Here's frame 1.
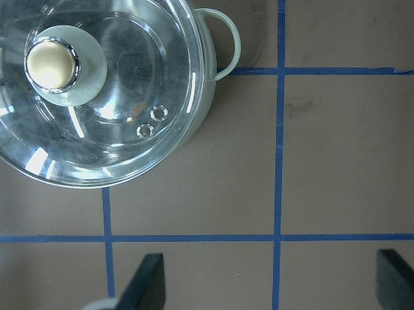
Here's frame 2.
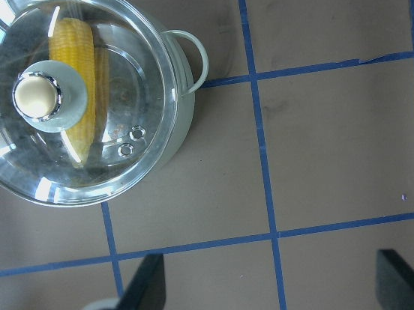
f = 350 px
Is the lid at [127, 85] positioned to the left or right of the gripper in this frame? left
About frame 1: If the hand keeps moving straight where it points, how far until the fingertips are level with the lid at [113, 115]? ~21.2 centimetres
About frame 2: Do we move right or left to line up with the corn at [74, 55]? left
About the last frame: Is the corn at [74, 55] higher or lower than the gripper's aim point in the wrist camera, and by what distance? up by 12.2 centimetres
